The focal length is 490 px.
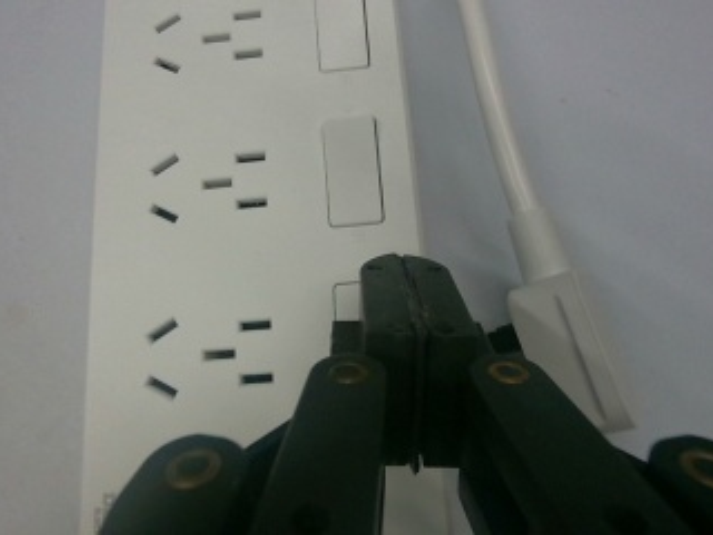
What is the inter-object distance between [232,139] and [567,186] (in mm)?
98

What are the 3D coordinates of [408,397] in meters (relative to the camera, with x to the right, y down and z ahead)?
(0.008, 0.021, 0.077)

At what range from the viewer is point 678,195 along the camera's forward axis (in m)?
0.141

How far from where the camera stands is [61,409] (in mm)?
143

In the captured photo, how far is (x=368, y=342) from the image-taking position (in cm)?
7.6

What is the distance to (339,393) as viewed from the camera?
6.8 centimetres

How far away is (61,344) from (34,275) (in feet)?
0.081

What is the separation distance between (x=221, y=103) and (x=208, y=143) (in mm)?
12

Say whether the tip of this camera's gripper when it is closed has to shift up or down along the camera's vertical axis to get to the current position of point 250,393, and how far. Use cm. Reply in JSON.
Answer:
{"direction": "down", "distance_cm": 2.4}

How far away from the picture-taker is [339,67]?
131 mm

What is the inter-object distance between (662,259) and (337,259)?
0.094m

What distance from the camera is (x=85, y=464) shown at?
116 millimetres

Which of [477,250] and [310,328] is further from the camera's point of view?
[477,250]

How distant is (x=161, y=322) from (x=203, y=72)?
0.228ft

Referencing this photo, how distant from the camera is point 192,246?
124 millimetres

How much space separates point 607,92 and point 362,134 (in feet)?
0.270

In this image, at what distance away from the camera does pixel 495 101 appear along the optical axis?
131 millimetres

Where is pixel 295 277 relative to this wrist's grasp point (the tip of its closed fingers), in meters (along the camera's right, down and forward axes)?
(-0.024, -0.004, 0.008)

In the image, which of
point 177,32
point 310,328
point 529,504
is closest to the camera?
point 529,504

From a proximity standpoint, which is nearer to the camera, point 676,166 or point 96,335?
point 96,335

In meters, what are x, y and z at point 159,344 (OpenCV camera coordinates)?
(-0.049, 0.019, 0.120)

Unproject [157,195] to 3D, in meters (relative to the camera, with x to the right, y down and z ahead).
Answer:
(-0.053, -0.019, 0.128)

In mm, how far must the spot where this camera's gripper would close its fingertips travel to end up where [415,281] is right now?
24

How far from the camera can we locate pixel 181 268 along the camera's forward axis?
0.405 feet

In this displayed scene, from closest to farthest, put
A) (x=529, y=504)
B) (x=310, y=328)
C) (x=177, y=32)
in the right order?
1. (x=529, y=504)
2. (x=310, y=328)
3. (x=177, y=32)

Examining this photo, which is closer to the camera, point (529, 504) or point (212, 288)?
point (529, 504)

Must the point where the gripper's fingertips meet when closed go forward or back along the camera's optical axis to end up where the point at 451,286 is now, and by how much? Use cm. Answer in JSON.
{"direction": "back", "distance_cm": 2.5}
